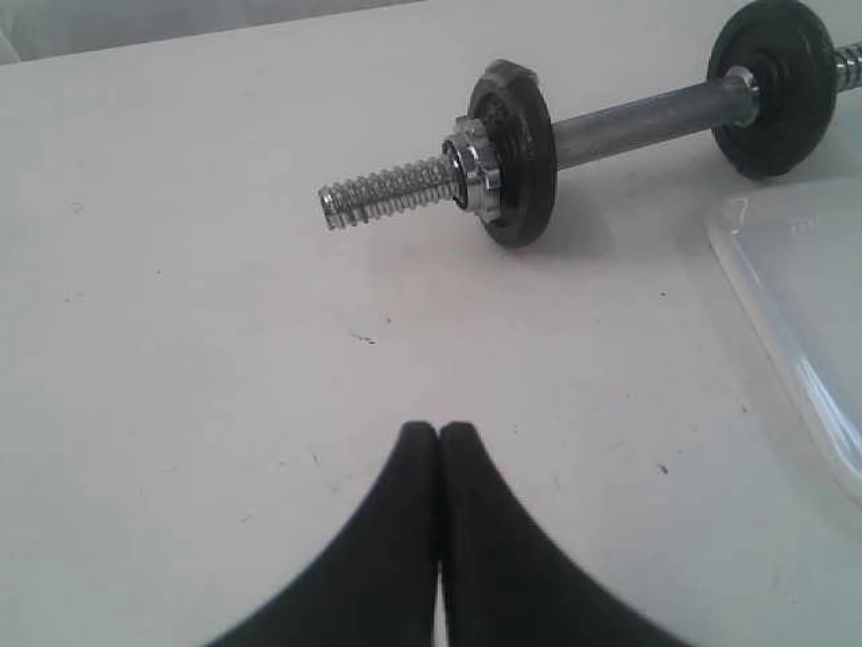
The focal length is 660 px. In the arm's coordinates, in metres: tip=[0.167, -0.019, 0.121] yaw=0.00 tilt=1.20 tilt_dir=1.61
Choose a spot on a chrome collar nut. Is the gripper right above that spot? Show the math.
Chrome collar nut: at (474, 167)
Where the gripper would land: below the picture
Gap right in the picture ~ 0.015 m
Gap up in the picture ~ 0.216 m
Picture right, in the arm's axes = (cos(yaw), sin(yaw)) = (cos(0.00), sin(0.00)) = (1.000, 0.000)
Picture up, in the arm's axes = (-sin(yaw), cos(yaw)) = (0.000, 1.000)
Move = gap right * picture right + gap up * picture up = 0.015 * (1.000, 0.000) + 0.216 * (0.000, 1.000) = (0.015, 0.216) m
Goal = tip + move = (0.167, -0.019) + (0.015, 0.216) = (0.182, 0.197) m
Length of the move = sqrt(0.015**2 + 0.216**2) = 0.217 m
Lined up (within 0.02 m)? 0.217 >= 0.02, so no
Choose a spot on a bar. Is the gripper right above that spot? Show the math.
Bar: at (633, 121)
Where the gripper would land: below the picture
Gap right in the picture ~ 0.099 m
Gap up in the picture ~ 0.251 m
Picture right, in the arm's axes = (cos(yaw), sin(yaw)) = (cos(0.00), sin(0.00)) = (1.000, 0.000)
Picture up, in the arm's axes = (-sin(yaw), cos(yaw)) = (0.000, 1.000)
Move = gap right * picture right + gap up * picture up = 0.099 * (1.000, 0.000) + 0.251 * (0.000, 1.000) = (0.099, 0.251) m
Goal = tip + move = (0.167, -0.019) + (0.099, 0.251) = (0.266, 0.232) m
Length of the move = sqrt(0.099**2 + 0.251**2) = 0.270 m
Lined up (within 0.02 m)? 0.270 >= 0.02, so no
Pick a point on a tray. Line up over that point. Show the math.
Tray: at (808, 310)
Where the gripper would land: below the picture
Gap right in the picture ~ 0.161 m
Gap up in the picture ~ 0.153 m
Picture right, in the arm's axes = (cos(yaw), sin(yaw)) = (cos(0.00), sin(0.00)) = (1.000, 0.000)
Picture up, in the arm's axes = (-sin(yaw), cos(yaw)) = (0.000, 1.000)
Move = gap right * picture right + gap up * picture up = 0.161 * (1.000, 0.000) + 0.153 * (0.000, 1.000) = (0.161, 0.153) m
Goal = tip + move = (0.167, -0.019) + (0.161, 0.153) = (0.328, 0.134) m
Length of the move = sqrt(0.161**2 + 0.153**2) = 0.222 m
Lined up before moving (within 0.02 m)? 0.222 >= 0.02, so no
